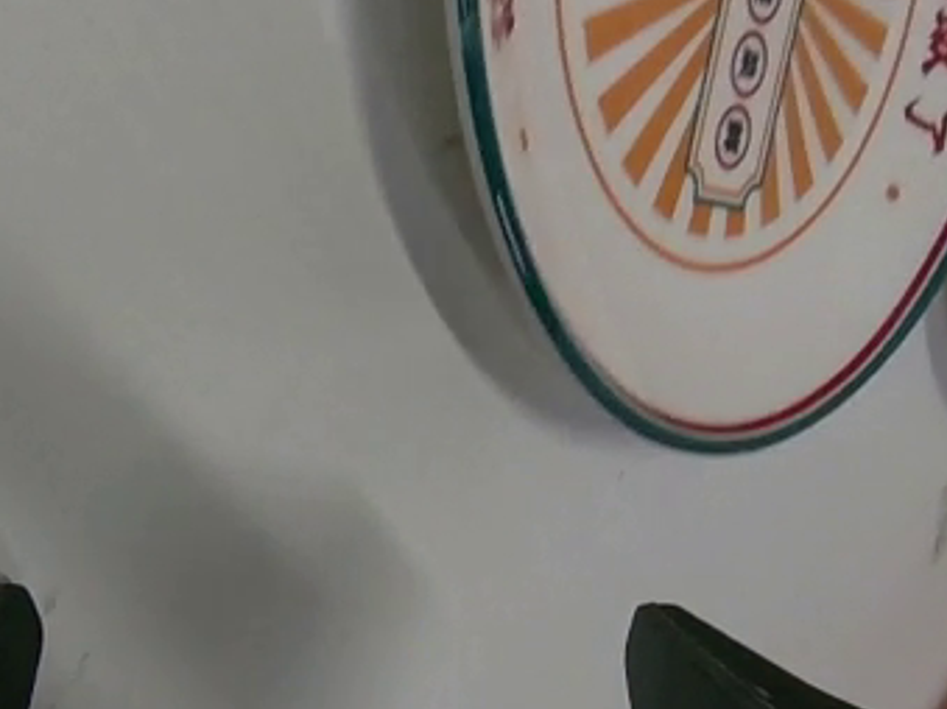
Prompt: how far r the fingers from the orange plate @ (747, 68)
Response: 14.6cm

